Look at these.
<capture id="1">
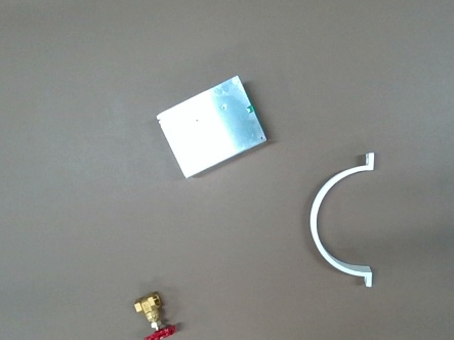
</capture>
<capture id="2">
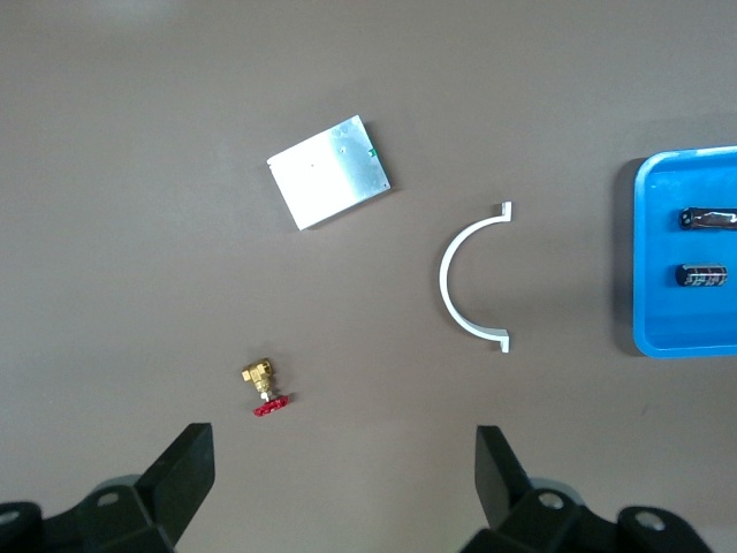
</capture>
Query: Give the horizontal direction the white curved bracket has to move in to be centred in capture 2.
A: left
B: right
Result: A: left
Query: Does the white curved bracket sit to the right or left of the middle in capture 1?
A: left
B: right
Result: B: right
